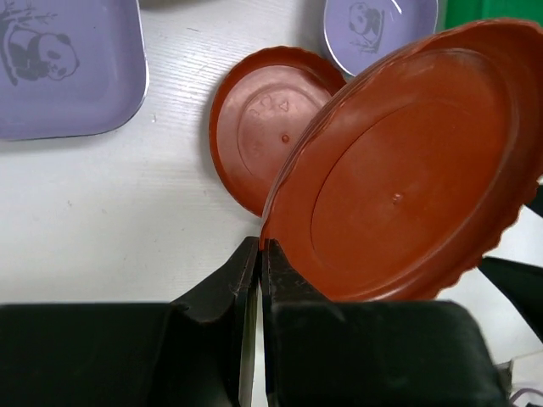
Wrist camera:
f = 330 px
> Which one is less deep in the scene, point [237, 127] or point [207, 305]?
point [207, 305]
> Camera distance of the larger-looking lilac plate seen at [68, 68], in mm?
258 millimetres
> Tell me which of the bench seen at [102, 203] and the raised red plate seen at [407, 161] is more distant from the lens.
the bench
> Estimate the distance from the camera to point [277, 86]. Answer in mm.
335 millimetres
> In terms of depth, which comes first from the camera: point [510, 147] or point [181, 147]?
point [510, 147]
> distance camera point [290, 209]
Answer in mm.
140 millimetres
> Estimate how far from the lens point [64, 29] is. Answer in mm.
254 millimetres
